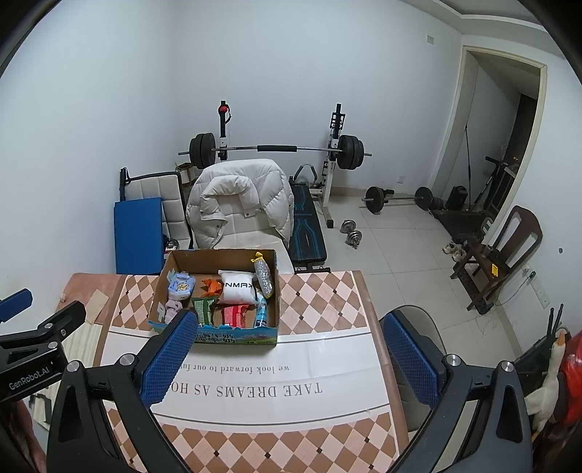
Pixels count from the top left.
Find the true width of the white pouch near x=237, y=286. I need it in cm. About 8.6 centimetres
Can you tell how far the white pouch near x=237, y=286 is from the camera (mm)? About 596 millimetres
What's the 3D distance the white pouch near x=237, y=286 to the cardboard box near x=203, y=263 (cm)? About 14.6 centimetres
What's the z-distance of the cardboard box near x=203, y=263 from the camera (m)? About 0.652 metres
